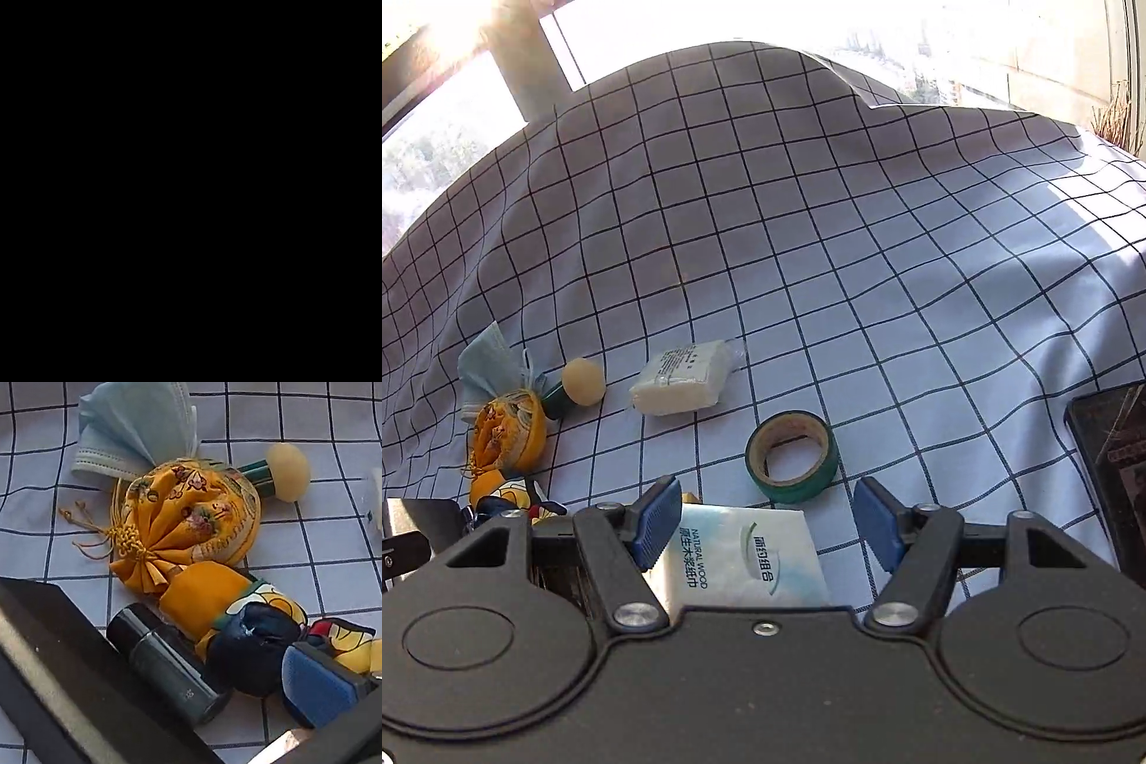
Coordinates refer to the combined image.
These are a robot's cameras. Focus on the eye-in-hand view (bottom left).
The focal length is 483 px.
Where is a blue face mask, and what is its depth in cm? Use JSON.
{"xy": [138, 421], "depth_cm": 29.0}
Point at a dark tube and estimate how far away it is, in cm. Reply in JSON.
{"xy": [167, 661], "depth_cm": 21.9}
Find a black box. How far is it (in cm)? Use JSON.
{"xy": [51, 652], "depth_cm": 19.8}
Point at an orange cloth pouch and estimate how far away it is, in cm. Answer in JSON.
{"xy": [186, 517], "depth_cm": 25.4}
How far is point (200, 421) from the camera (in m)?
0.329
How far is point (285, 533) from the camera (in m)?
0.288
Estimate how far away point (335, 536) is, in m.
0.281
